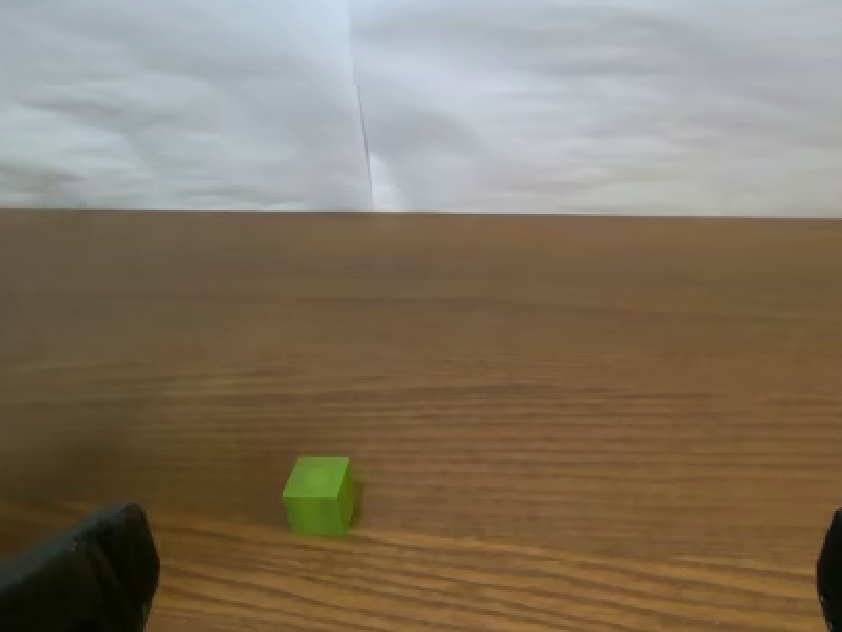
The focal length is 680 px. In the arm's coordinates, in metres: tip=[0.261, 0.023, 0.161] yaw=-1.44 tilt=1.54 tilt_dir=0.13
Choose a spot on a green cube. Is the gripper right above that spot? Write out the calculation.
Green cube: pixel (323, 491)
Going straight down, the gripper lands: below the image
Gap right in the image ≈ -0.087 m
Gap up in the image ≈ 0.170 m
Image right, in the arm's axes = (cos(yaw), sin(yaw)) = (cos(-1.44), sin(-1.44)) = (0.130, -0.991)
Image up, in the arm's axes = (-sin(yaw), cos(yaw)) = (0.991, 0.130)
Move = gap right · image right + gap up · image up = -0.087 · (0.130, -0.991) + 0.170 · (0.991, 0.130) = (0.157, 0.108) m
Goal = tip + move = (0.261, 0.023) + (0.157, 0.108) = (0.418, 0.131) m
Distance to move = √(0.157² + 0.108²) = 0.191 m
Lined up (within 0.02 m)? 0.191 ≥ 0.02, so no
